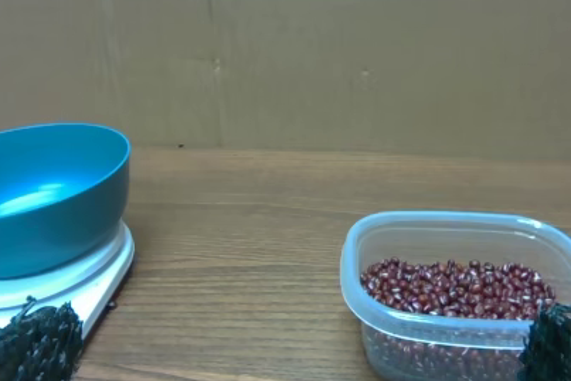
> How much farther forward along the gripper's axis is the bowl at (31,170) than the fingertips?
310 millimeters
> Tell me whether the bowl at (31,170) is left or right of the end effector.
Left
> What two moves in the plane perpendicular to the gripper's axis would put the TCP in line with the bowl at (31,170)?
Left: 257 millimeters; down: 111 millimeters
